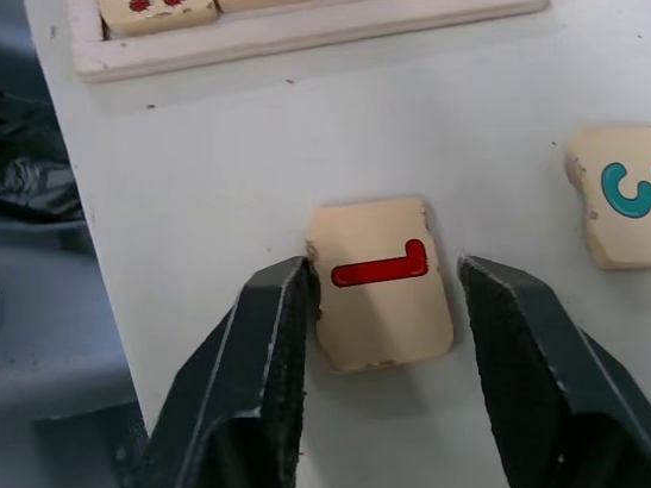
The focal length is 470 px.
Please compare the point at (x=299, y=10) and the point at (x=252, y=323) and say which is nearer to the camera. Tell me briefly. The point at (x=252, y=323), it seems.
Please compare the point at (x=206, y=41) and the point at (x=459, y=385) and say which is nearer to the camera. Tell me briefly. The point at (x=459, y=385), it seems.
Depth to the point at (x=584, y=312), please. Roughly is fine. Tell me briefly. Approximately 100 millimeters.
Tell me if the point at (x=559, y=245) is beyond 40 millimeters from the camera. Yes
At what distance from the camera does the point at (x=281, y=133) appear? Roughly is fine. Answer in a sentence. I'd estimate 114 millimeters.
